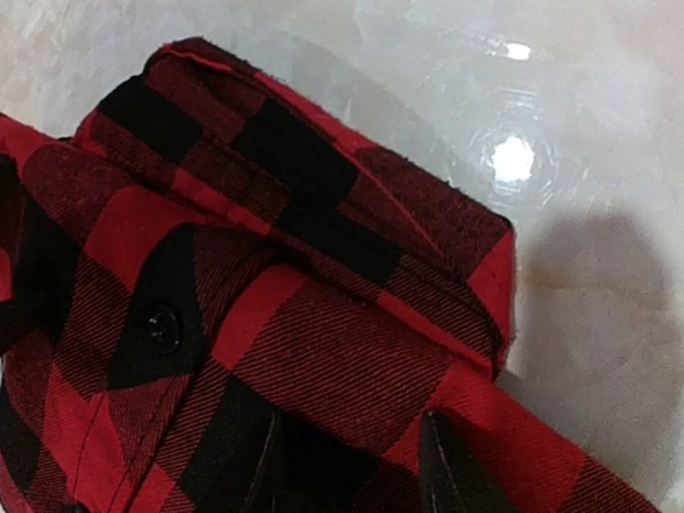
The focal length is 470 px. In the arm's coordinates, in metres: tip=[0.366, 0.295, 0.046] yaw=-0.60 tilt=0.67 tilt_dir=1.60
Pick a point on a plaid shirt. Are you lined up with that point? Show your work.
Plaid shirt: at (239, 262)
Spot straight below the gripper: (351, 435)
Gap right in the image ≈ -0.027 m
Gap up in the image ≈ 0.038 m
Image right, in the arm's axes = (cos(yaw), sin(yaw)) = (cos(-0.60), sin(-0.60)) = (0.825, -0.565)
Image up, in the arm's axes = (-sin(yaw), cos(yaw)) = (0.565, 0.825)
Move = gap right · image right + gap up · image up = -0.027 · (0.825, -0.565) + 0.038 · (0.565, 0.825) = (-0.001, 0.047) m
Target = tip + move = (0.366, 0.295) + (-0.001, 0.047) = (0.365, 0.342) m
Distance to move = √((-0.001)² + 0.047²) = 0.047 m
Lined up (within 0.02 m)? 0.047 ≥ 0.02, so no
